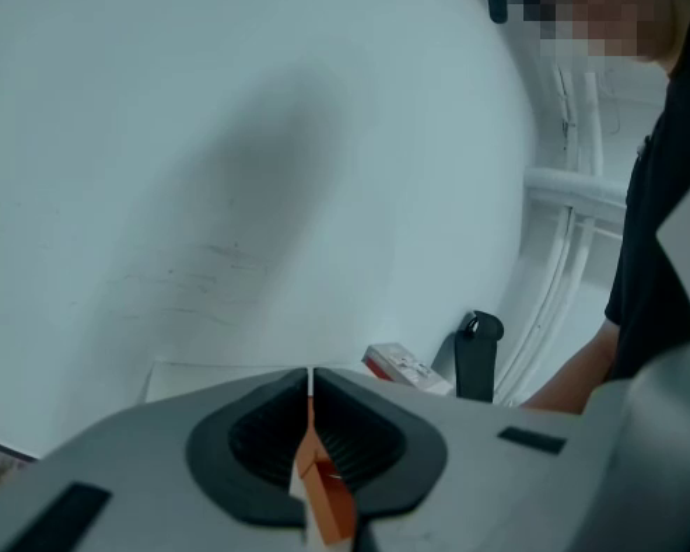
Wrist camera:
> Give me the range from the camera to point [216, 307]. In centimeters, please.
39.9 cm
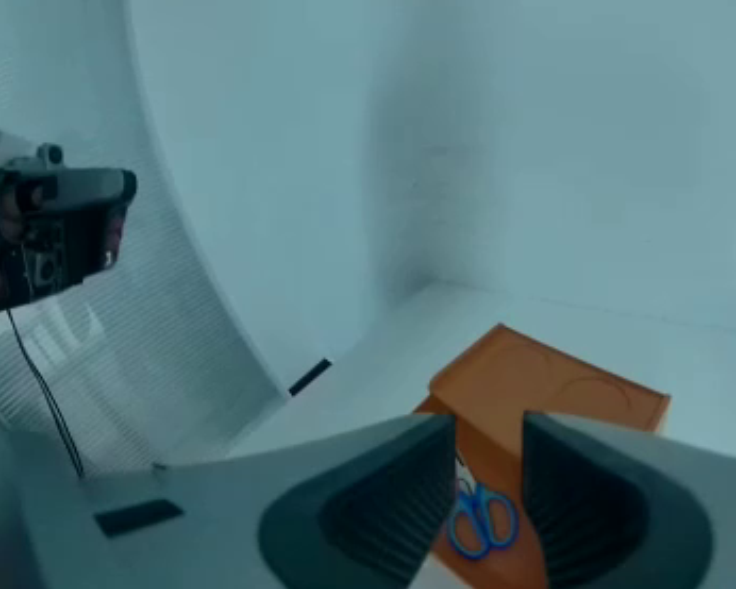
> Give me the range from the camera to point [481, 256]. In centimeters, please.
59.8 cm
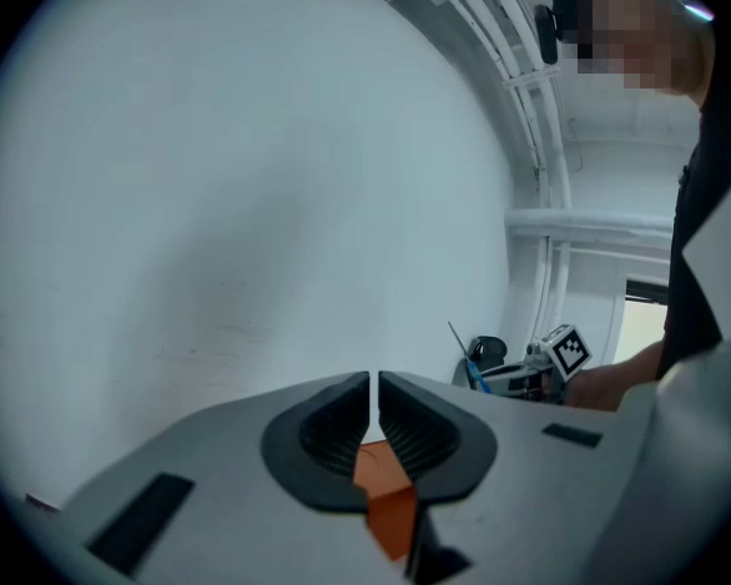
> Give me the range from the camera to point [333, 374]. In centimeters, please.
53.8 cm
